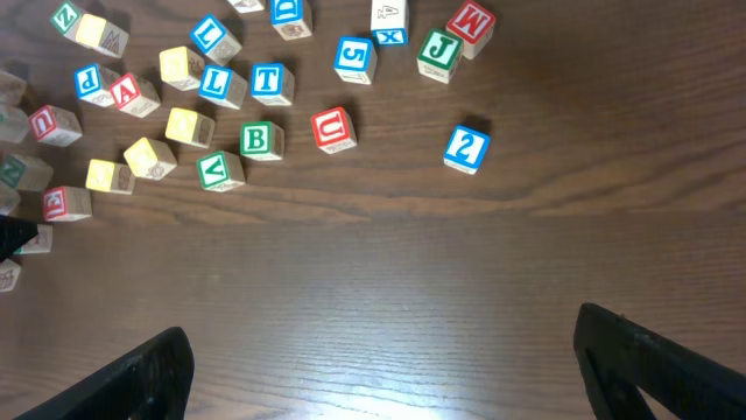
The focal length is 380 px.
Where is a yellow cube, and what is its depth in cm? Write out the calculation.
Position in the image: (190, 128)
Edge pixels: (187, 142), (194, 112)
Apparent size = sqrt((194 - 187)**2 + (142 - 112)**2) = 31 px
Real size ~ 3.0 cm
Distance = focal length * real size / apparent size = 380 * 3.0 / 31 = 36.8 cm
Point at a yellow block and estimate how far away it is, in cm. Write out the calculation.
Position in the image: (101, 168)
Edge pixels: (97, 189), (103, 161)
Apparent size = sqrt((103 - 97)**2 + (189 - 161)**2) = 29 px
Real size ~ 2.9 cm
Distance = focal length * real size / apparent size = 380 * 2.9 / 29 = 38.0 cm
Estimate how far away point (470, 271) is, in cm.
33.2
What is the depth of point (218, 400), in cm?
37.2
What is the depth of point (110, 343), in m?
0.400
